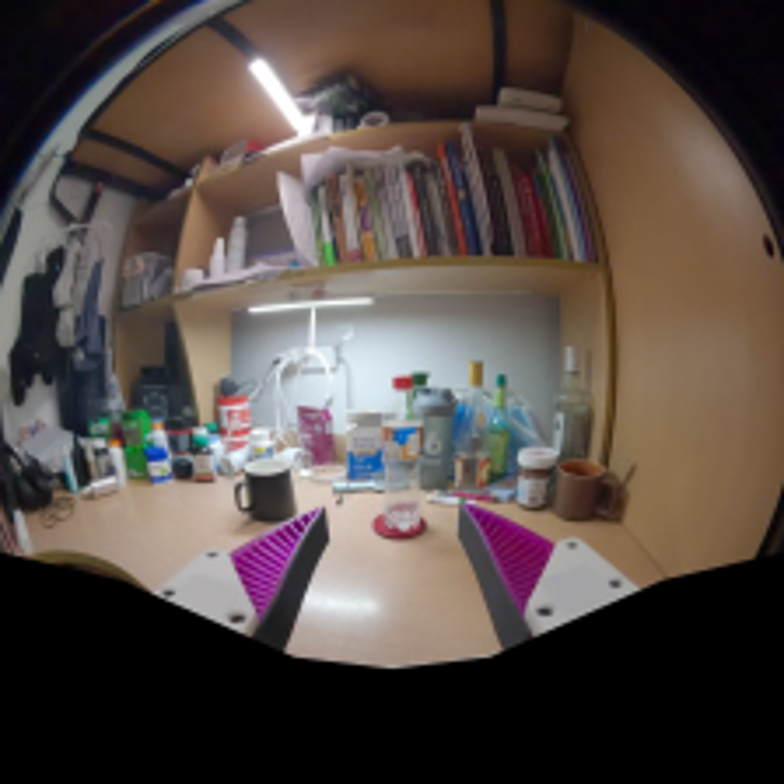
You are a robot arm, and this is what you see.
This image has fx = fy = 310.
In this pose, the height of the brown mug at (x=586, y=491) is 9.4 centimeters.
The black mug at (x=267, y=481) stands 9.6 centimeters high.
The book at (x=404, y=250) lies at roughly 58.1 centimeters from the camera.
